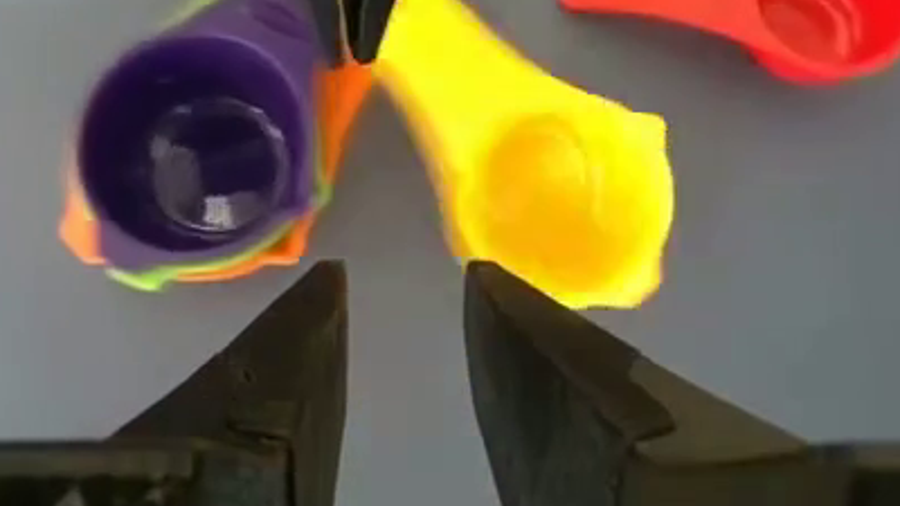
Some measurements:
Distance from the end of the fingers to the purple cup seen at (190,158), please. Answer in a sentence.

Measured from the fingertips, the purple cup seen at (190,158) is 15.9 cm away.

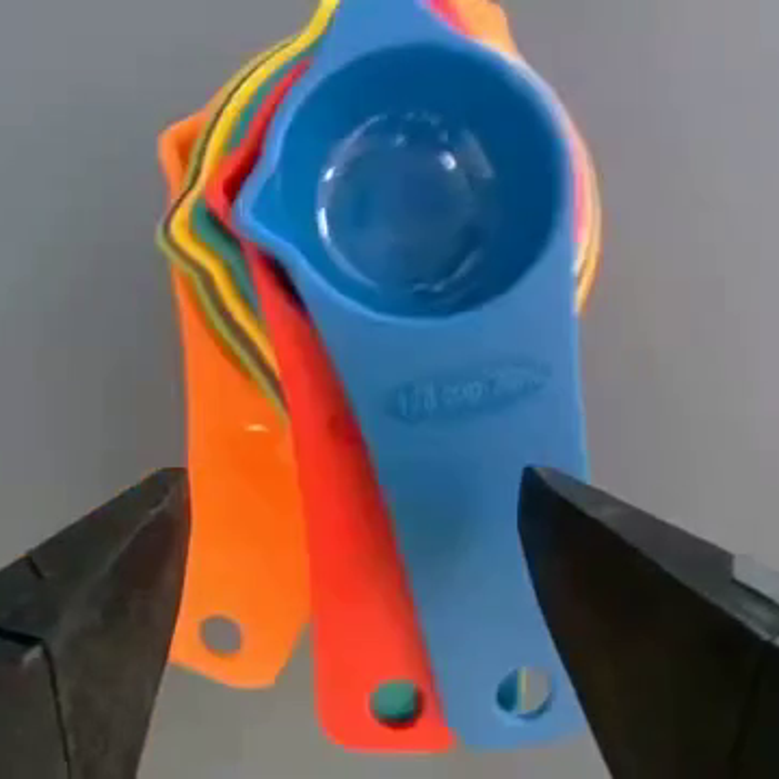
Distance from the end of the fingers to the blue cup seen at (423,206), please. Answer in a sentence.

Measured from the fingertips, the blue cup seen at (423,206) is 5.6 cm away.

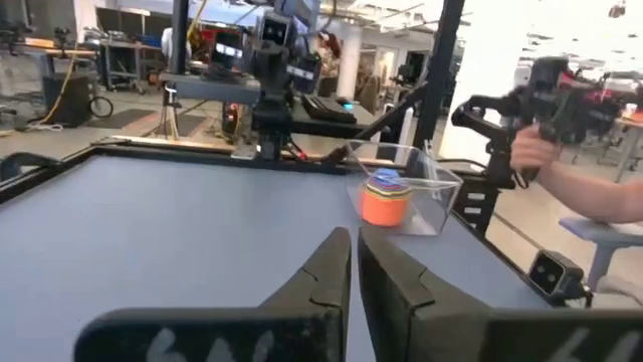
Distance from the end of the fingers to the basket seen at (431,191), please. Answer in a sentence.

Measured from the fingertips, the basket seen at (431,191) is 41.4 cm away.

